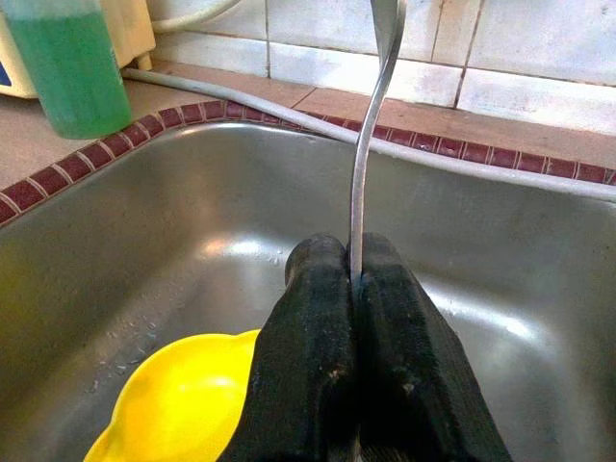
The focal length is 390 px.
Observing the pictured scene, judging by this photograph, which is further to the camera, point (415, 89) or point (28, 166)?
point (415, 89)

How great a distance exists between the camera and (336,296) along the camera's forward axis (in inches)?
2.64

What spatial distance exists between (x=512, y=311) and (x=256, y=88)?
31.1cm

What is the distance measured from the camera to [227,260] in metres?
0.385

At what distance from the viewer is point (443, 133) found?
309mm

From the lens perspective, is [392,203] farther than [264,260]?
No

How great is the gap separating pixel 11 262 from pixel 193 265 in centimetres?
15.7

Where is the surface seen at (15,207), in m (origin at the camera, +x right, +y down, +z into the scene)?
(-0.179, -0.011, 0.232)

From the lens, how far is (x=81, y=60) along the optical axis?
258mm

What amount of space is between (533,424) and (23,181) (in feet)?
1.275

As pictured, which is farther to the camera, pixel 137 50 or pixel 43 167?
pixel 137 50

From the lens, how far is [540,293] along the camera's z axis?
30.6 cm

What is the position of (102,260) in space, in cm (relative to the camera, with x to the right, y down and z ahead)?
(-16.0, 2.6, 29.5)

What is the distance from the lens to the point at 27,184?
0.795ft

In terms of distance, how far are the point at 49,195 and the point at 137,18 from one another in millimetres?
213

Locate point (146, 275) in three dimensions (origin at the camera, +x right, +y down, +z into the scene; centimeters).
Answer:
(-14.5, 4.4, 34.0)

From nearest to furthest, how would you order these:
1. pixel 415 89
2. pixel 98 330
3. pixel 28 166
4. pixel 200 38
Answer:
pixel 28 166 < pixel 98 330 < pixel 415 89 < pixel 200 38

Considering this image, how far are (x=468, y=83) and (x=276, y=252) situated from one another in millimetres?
235

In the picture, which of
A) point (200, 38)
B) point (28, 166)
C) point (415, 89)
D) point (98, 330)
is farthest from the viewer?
point (200, 38)

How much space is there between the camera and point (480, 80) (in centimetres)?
32.7

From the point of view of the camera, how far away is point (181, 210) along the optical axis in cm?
35.1

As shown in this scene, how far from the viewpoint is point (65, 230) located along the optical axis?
262 mm

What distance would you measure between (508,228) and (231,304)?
0.247 meters
